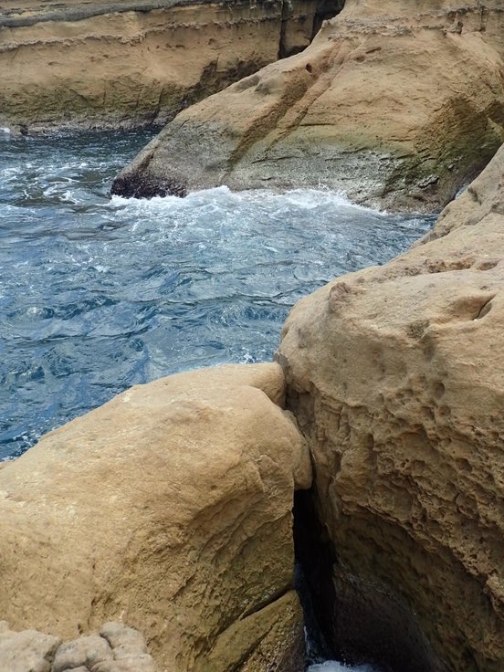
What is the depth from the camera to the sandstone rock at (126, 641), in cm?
241.4
